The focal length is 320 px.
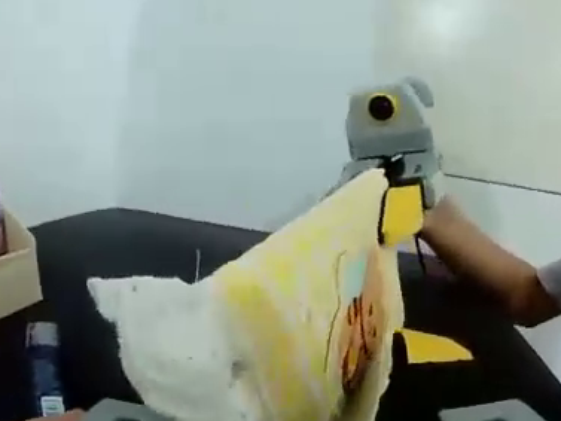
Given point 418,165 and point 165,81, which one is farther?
point 165,81

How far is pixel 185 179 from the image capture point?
1.985ft

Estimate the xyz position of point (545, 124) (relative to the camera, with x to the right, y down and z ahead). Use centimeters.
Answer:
(51.8, -16.3, 43.9)

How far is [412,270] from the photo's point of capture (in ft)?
1.452

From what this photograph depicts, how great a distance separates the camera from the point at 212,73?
1.823 ft

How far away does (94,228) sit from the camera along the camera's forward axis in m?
0.471

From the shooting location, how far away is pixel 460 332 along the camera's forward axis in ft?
0.858

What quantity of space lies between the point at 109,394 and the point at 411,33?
0.641m

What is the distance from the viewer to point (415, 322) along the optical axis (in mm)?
287

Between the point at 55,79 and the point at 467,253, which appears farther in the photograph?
the point at 55,79

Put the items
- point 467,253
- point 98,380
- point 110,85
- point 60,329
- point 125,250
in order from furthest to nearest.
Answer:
point 110,85 → point 125,250 → point 467,253 → point 60,329 → point 98,380

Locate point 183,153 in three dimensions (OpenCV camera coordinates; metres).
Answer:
(-0.192, -0.109, 0.596)

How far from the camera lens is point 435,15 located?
0.452m

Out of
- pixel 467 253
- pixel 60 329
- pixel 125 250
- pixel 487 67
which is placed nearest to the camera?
pixel 60 329

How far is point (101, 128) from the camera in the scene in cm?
56.1

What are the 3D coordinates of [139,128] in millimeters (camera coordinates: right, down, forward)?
(-302, -168, 604)

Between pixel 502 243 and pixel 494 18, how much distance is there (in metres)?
0.447

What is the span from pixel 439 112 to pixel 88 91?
0.662m

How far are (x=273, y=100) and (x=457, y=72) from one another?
34.7 cm

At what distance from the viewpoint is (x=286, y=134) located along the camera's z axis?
1.810 ft

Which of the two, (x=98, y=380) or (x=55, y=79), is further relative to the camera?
(x=55, y=79)

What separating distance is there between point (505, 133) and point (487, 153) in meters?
0.058

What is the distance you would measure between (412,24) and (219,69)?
37.5 cm
